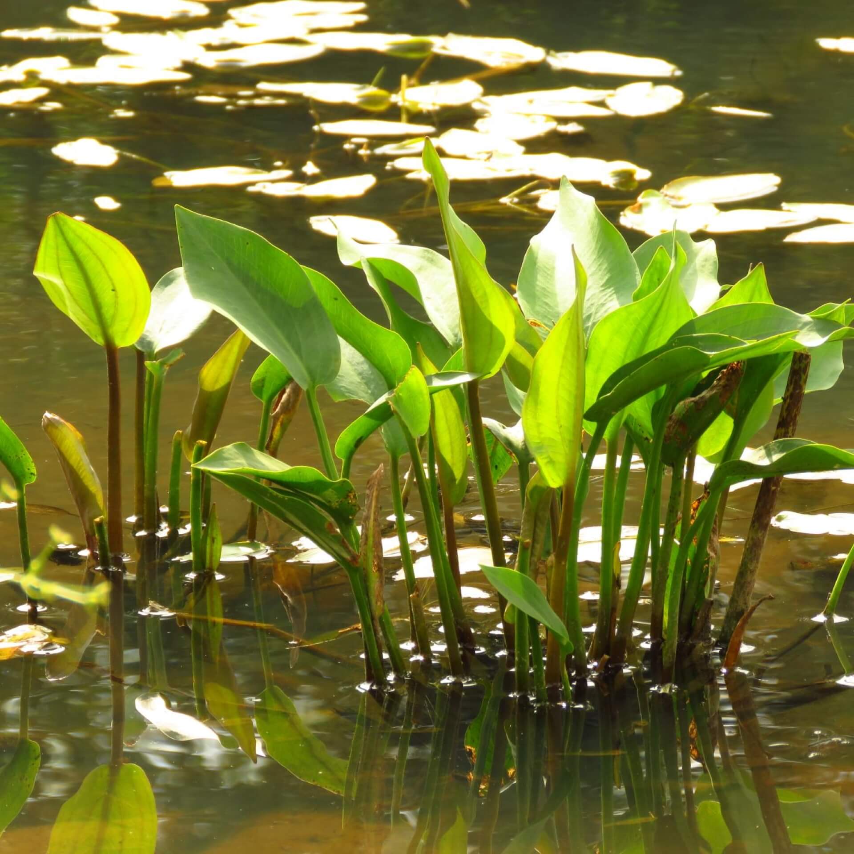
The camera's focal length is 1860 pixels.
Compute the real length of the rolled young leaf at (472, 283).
About 0.18m.
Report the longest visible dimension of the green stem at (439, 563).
About 0.21m.
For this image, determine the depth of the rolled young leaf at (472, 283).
About 1.39m.
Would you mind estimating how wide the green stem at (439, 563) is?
About 0.01m.
